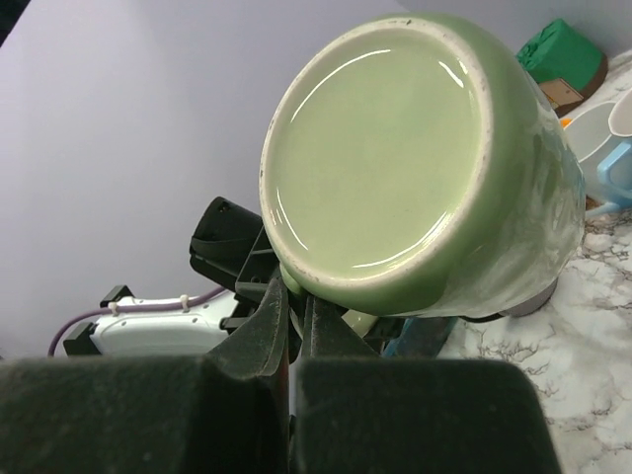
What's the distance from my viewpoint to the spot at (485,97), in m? Roughly 0.09m.
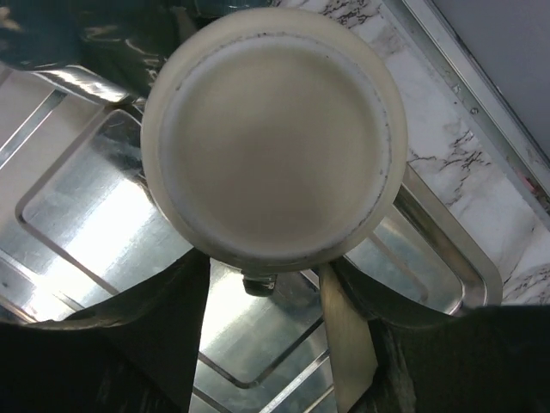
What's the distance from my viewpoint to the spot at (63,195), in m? Roughly 0.18m.
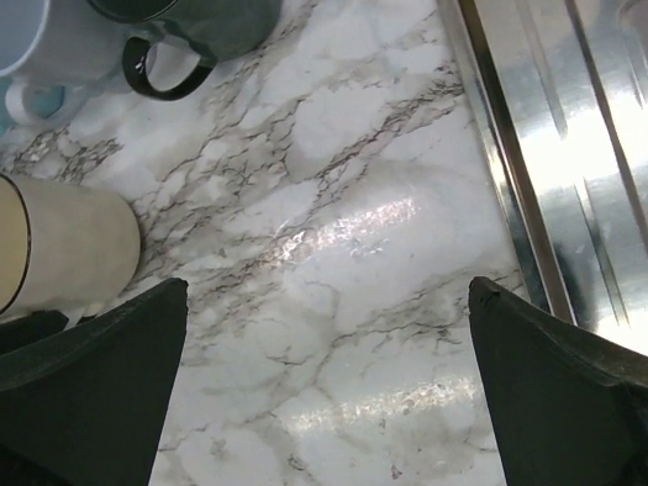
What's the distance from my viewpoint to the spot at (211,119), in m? Roughly 0.34m.
